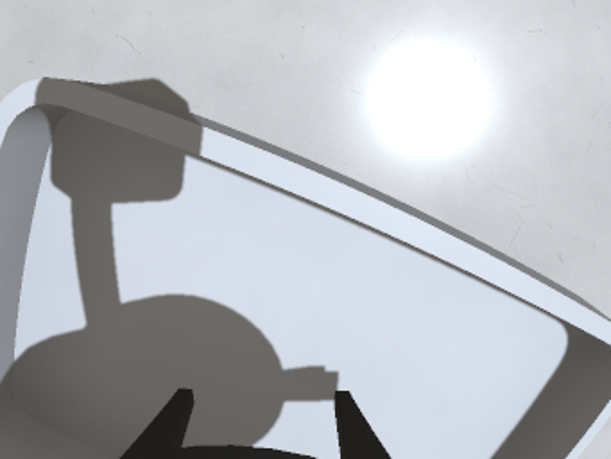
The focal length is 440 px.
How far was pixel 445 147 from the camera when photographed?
0.461ft

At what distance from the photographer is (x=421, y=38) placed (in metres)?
0.13

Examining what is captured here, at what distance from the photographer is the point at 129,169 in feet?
0.44

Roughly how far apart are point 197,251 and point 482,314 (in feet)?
0.35

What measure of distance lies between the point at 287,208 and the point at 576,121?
0.365 feet

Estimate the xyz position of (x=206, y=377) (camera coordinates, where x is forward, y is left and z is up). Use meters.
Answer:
(0.155, 0.037, -0.055)

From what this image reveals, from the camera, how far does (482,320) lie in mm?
154

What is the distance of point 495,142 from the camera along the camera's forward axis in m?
0.14

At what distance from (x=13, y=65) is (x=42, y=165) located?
4.0 centimetres

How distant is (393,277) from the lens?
148 mm

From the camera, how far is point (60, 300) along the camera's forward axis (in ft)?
0.48

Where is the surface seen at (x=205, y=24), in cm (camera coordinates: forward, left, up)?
(12.8, 3.1, 6.6)

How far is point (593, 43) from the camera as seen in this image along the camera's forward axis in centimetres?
13.1

